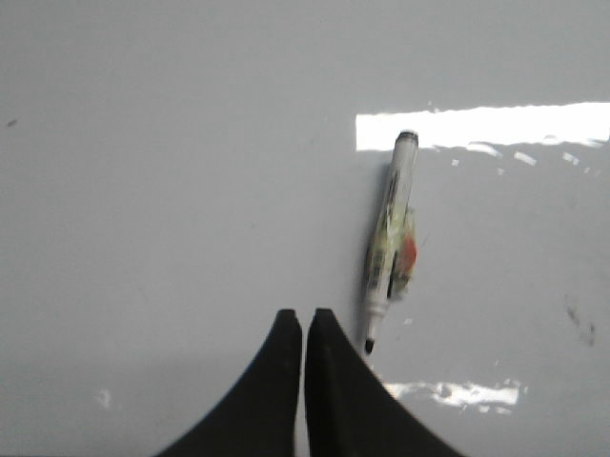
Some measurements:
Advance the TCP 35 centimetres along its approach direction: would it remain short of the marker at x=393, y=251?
No
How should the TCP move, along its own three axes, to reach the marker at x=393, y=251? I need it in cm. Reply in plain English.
Move 5 centimetres right, 5 centimetres down and 15 centimetres forward.
